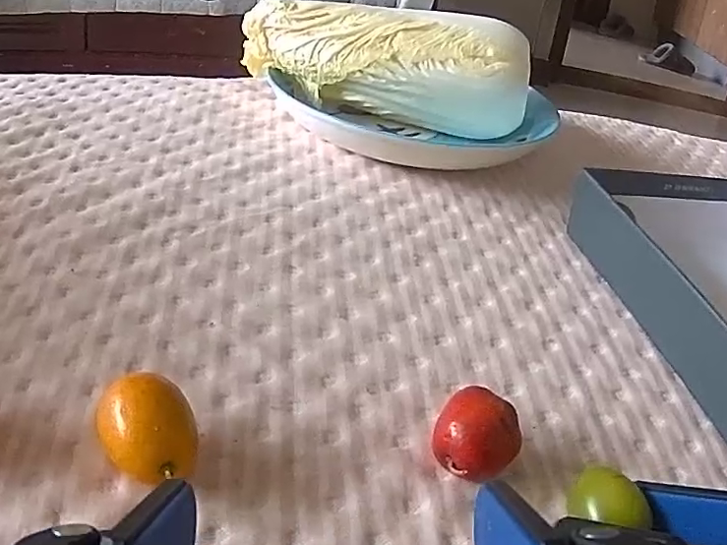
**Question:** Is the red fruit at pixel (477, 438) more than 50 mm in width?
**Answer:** No

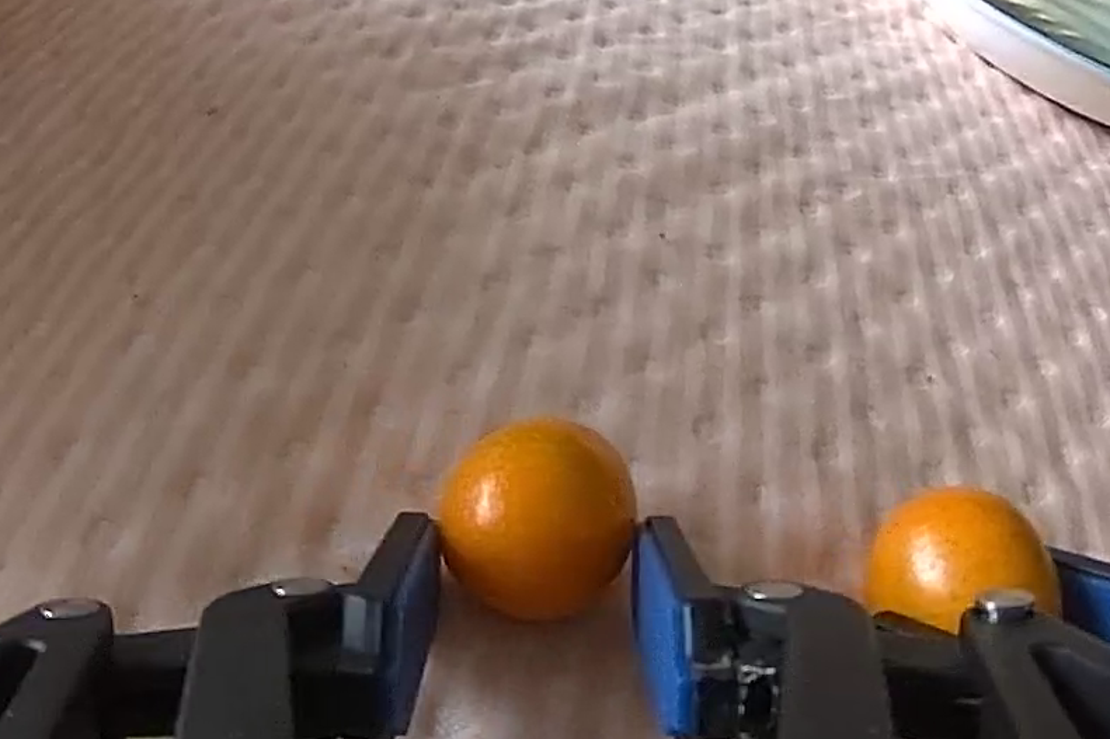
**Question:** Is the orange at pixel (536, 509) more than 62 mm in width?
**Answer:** No

